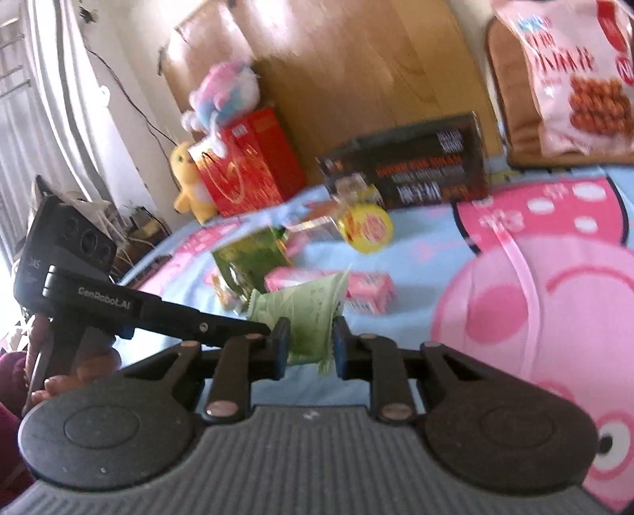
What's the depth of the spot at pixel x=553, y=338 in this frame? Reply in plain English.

The z-distance from the camera to the spot at pixel x=553, y=338 is 11 centimeters.

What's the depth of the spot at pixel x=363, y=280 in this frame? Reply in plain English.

The z-distance from the camera to the spot at pixel x=363, y=280 is 20 centimeters.

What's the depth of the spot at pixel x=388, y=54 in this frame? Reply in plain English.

The z-distance from the camera to the spot at pixel x=388, y=54 is 40 centimeters.

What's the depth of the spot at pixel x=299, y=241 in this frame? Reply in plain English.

The z-distance from the camera to the spot at pixel x=299, y=241 is 37 centimeters.

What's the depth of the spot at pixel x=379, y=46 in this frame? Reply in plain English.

The z-distance from the camera to the spot at pixel x=379, y=46 is 39 centimeters.

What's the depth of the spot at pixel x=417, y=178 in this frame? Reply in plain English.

The z-distance from the camera to the spot at pixel x=417, y=178 is 30 centimeters.

